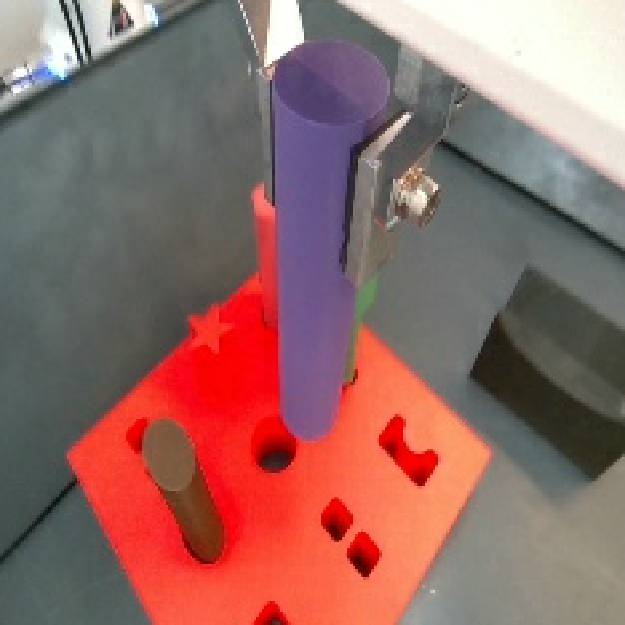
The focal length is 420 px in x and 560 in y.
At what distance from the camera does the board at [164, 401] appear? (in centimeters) 33.4
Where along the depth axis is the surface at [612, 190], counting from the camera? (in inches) 19.0
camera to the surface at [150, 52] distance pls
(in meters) 0.381
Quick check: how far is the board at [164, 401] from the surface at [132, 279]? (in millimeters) 96
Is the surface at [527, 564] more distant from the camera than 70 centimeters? No.
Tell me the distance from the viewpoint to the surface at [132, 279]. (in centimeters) 37.2
